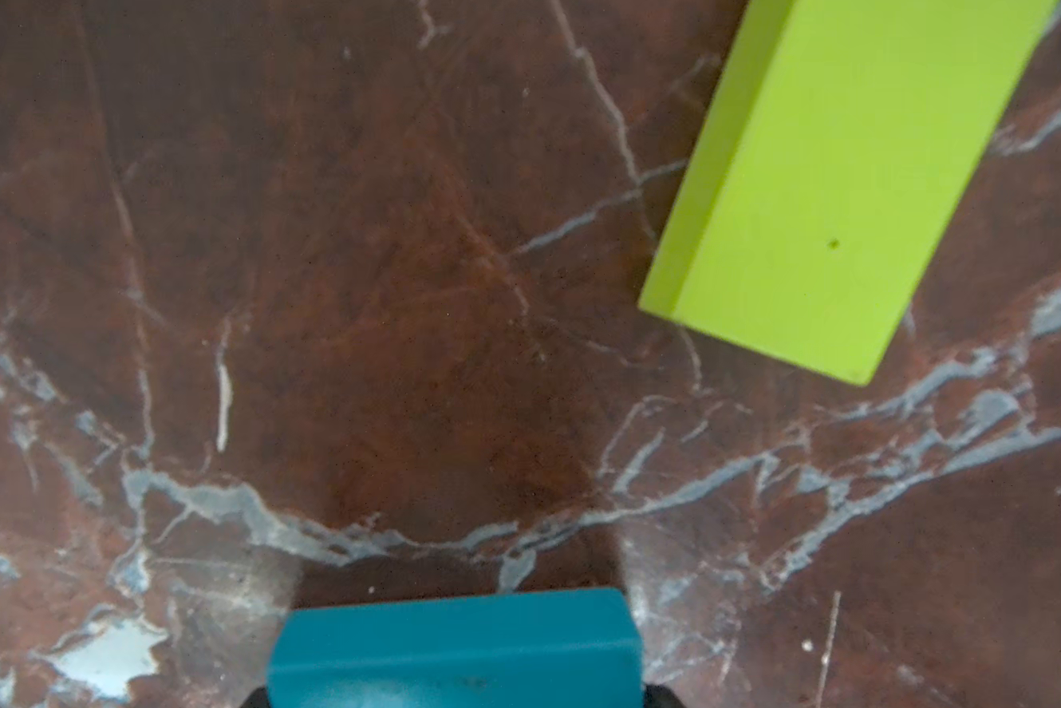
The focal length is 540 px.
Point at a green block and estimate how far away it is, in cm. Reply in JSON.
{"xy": [889, 32], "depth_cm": 6.3}
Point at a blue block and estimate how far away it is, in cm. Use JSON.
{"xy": [443, 704], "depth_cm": 8.5}
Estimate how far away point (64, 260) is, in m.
0.080
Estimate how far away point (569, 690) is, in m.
0.085
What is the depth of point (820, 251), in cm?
6.9
